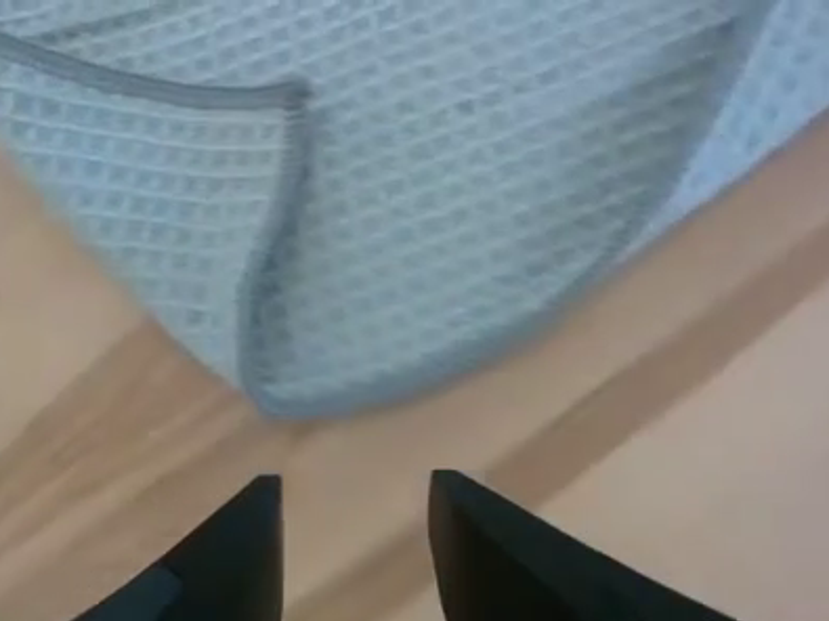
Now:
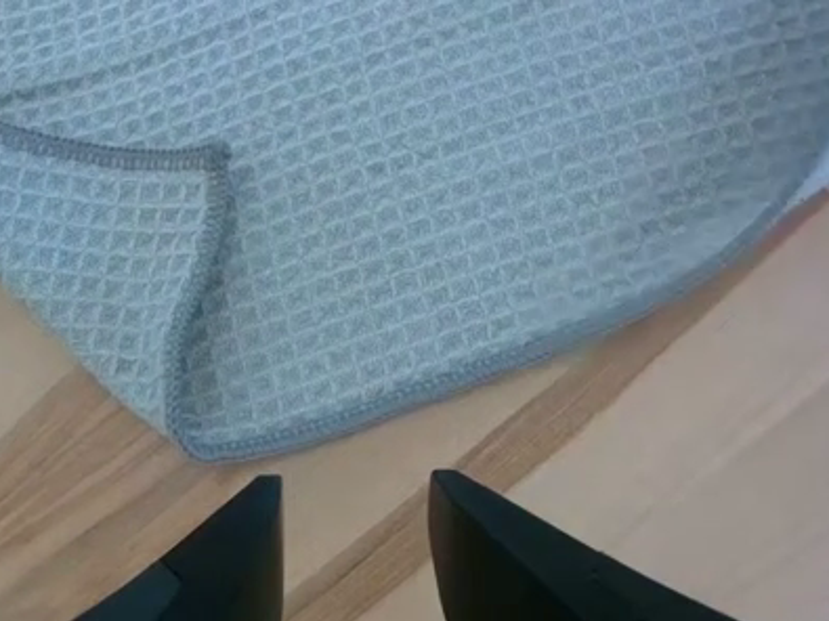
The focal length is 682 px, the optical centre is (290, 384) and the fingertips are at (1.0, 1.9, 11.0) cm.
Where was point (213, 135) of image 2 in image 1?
[292, 71]
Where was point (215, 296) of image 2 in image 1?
[289, 245]
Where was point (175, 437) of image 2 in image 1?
[247, 391]
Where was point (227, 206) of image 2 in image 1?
[304, 149]
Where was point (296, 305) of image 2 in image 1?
[376, 255]
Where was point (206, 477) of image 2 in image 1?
[279, 432]
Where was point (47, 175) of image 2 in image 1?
[117, 113]
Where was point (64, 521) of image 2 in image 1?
[132, 473]
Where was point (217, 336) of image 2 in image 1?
[291, 287]
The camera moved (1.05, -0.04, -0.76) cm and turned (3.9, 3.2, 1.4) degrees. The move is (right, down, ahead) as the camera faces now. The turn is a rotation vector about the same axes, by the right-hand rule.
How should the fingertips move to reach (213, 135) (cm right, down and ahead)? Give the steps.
Match in image 1: (292, 71)
Lens distortion: small
With the camera's turn undone = (292, 71) rotated by (-3.9, -3.2, -1.4) degrees = (247, 126)
Parallax in x = 247 - 213 = 34 px
Pixels from centre = 247 - 290 = -43 px
Depth = (focal length * move right - pixels from centre * move ahead) / parallax = (682 * 1.05 - (-43) * (-0.76)) / 34 = (716.1 - 32.68) / 34 = 683.42 / 34 = 20.1 cm
Right of the camera = (x - centre x) * depth / focal length = (213 - 290) * 20.1 / 682 = -2.3 cm
Down from the camera = (y - centre y) * depth / focal length = (135 - 384) * 20.1 / 682 = -7.3 cm
From the fingertips = (right, down, depth) - fingertips = (-2.3, -7.3, 20.1) - (1.0, 1.9, 11.0) = (-3.3, -9.2, 9.1) cm
Between the fingers? no
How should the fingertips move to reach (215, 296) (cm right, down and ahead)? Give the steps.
Match in image 1: (289, 245)
Lens distortion: small
With the camera's turn undone = (289, 245) rotated by (-3.9, -3.2, -1.4) degrees = (248, 293)
Parallax in x = 248 - 215 = 33 px
Pixels from centre = 248 - 290 = -42 px
Depth = (focal length * move right - pixels from centre * move ahead) / parallax = (682 * 1.05 - (-42) * (-0.76)) / 33 = (716.1 - 31.92) / 33 = 684.18 / 33 = 20.7 cm
Right of the camera = (x - centre x) * depth / focal length = (215 - 290) * 20.7 / 682 = -2.3 cm
Down from the camera = (y - centre y) * depth / focal length = (296 - 384) * 20.7 / 682 = -2.7 cm
From the fingertips = (right, down, depth) - fingertips = (-2.3, -2.7, 20.7) - (1.0, 1.9, 11.0) = (-3.3, -4.6, 9.7) cm
Between the fingers? no
